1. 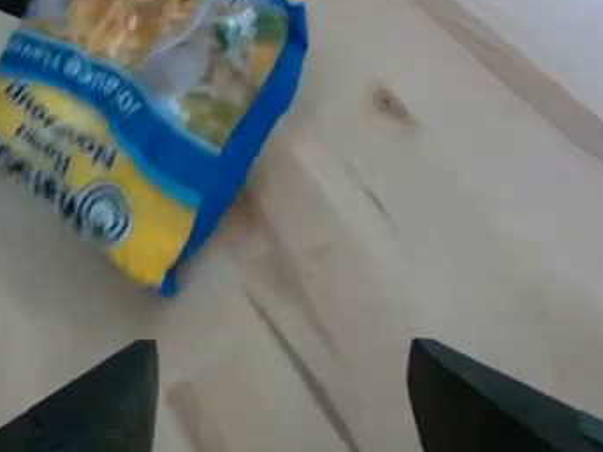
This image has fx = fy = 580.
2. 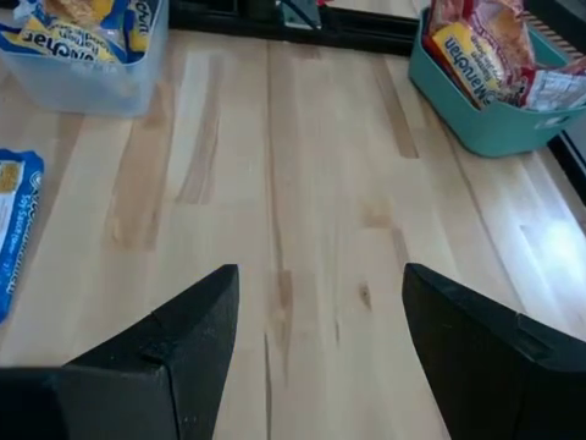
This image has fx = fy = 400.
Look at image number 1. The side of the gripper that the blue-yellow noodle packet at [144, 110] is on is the left.
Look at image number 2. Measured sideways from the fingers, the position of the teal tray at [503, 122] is 20.5 centimetres right.
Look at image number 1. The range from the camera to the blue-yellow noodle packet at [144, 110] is 19.6 centimetres.
